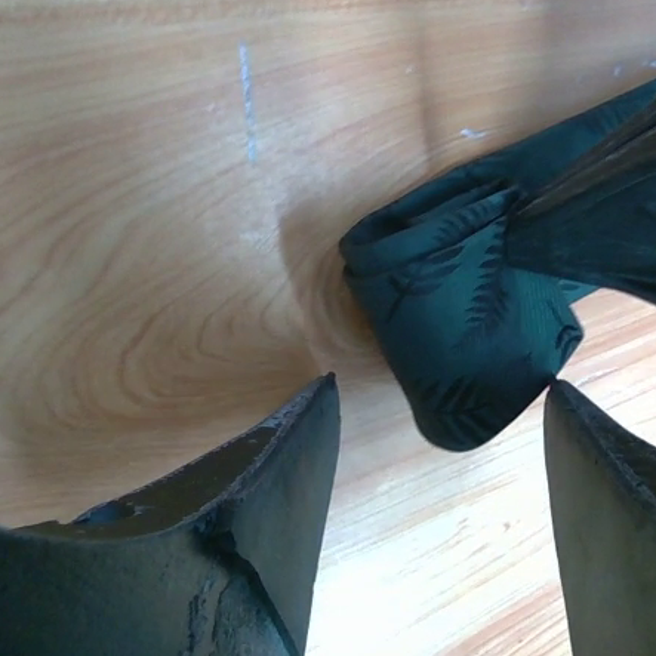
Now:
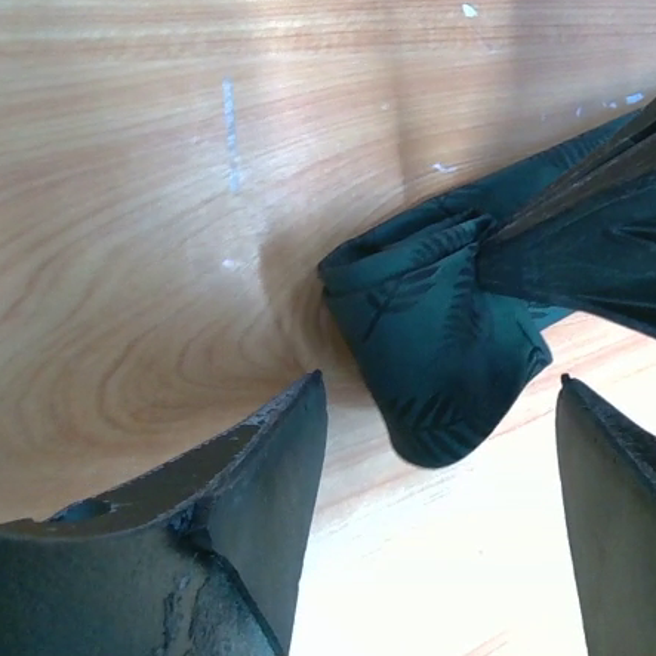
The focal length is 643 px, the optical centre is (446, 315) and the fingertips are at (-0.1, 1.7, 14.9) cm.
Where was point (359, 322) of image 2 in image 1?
[380, 303]
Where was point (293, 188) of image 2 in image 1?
[314, 157]
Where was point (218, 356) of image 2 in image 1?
[238, 329]
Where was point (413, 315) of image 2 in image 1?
[437, 298]
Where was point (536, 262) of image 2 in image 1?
[567, 239]
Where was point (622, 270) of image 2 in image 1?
out of view
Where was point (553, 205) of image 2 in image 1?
[585, 178]
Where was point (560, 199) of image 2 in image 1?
[593, 172]
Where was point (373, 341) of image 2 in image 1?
[396, 323]
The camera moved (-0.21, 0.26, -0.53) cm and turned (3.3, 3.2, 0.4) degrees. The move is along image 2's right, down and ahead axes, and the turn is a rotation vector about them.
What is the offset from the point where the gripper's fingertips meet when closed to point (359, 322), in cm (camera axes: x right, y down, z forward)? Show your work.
Match in image 1: (380, 303)
Lens distortion: small, but the parallax is too slight for a reliable depth
Depth by eye ≈ 14.1 cm
Right of the camera = (x - centre x) × depth / focal length = (359 - 446) × 14.1 / 643 = -1.9 cm
Down from the camera = (y - centre y) × depth / focal length = (322 - 315) × 14.1 / 643 = 0.2 cm
From the fingertips = (right, down, depth) - fingertips = (-1.9, 0.2, 14.1) - (-0.1, 1.7, 14.9) = (-1.8, -1.5, -0.8) cm
Would the fingertips close on that exact spot? maybe
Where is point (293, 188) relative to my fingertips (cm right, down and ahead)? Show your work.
Match in image 1: (314, 157)
Lens distortion: small
Corrected for the turn = (314, 157) rotated by (-3.3, -3.2, -0.4) degrees = (277, 195)
Parallax in x = 277 - 293 = -16 px
Pixels from centre = 277 - 446 = -169 px
Depth = (focal length × move right - pixels from centre × move ahead) / parallax = (643 × (-0.21) - (-169) × (-0.53)) / (-16) = (-135.03 - 89.57) / (-16) = -224.6 / (-16) = 14.0 cm
Right of the camera = (x - centre x) × depth / focal length = (293 - 446) × 14.0 / 643 = -3.3 cm
Down from the camera = (y - centre y) × depth / focal length = (188 - 315) × 14.0 / 643 = -2.8 cm
From the fingertips = (right, down, depth) - fingertips = (-3.3, -2.8, 14.0) - (-0.1, 1.7, 14.9) = (-3.2, -4.5, -0.9) cm
Would the fingertips close on that exact spot? no
